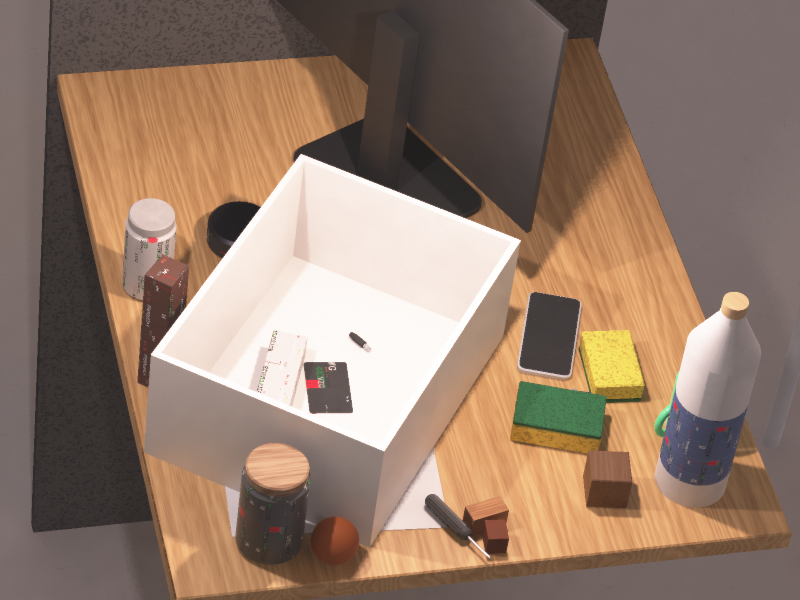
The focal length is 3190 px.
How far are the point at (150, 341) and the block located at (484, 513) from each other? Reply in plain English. Roughly 0.45 metres in a straight line.
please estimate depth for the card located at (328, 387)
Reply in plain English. It's 3.92 metres away.
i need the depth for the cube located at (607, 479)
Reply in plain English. That's 3.80 metres.
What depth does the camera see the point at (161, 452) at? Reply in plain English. Roughly 3.81 metres.
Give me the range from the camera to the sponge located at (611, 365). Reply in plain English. Approximately 3.96 metres.
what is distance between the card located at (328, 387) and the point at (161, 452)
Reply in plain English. They're about 0.24 metres apart.
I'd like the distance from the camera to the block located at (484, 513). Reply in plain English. 3.77 metres.
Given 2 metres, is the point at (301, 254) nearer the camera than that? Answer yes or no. No
